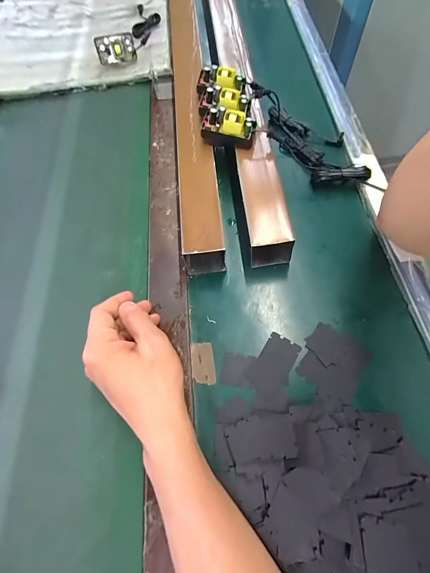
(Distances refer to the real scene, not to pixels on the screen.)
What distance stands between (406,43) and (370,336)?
29.43 inches

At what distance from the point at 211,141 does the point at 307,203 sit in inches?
6.30

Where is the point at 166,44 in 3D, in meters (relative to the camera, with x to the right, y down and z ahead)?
(-0.096, -0.483, 0.575)

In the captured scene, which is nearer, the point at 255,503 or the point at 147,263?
the point at 255,503

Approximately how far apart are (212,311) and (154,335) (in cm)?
9.8

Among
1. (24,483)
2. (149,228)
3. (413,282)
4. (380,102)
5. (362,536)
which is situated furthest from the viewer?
(380,102)

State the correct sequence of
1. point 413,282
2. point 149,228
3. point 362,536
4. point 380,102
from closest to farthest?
point 362,536 < point 413,282 < point 149,228 < point 380,102

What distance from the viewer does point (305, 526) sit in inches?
9.55

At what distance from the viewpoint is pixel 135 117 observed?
0.51 metres

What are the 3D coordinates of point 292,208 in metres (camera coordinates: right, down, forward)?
(0.111, -0.111, 0.409)

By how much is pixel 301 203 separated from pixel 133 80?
0.42 m

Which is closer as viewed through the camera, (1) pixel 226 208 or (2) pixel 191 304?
(2) pixel 191 304

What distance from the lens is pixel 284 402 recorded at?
295mm

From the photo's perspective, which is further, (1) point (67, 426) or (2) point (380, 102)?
(2) point (380, 102)

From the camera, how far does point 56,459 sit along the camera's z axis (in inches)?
10.96

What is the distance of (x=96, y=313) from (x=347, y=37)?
95.1 centimetres

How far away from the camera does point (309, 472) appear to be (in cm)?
25.4

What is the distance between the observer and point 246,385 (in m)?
0.31

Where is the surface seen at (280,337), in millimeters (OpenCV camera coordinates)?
(75, 58, 328)

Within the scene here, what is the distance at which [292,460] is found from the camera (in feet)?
0.86

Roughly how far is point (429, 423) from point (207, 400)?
0.722ft

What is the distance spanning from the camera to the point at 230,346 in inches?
12.96

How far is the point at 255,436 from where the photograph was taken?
0.28m
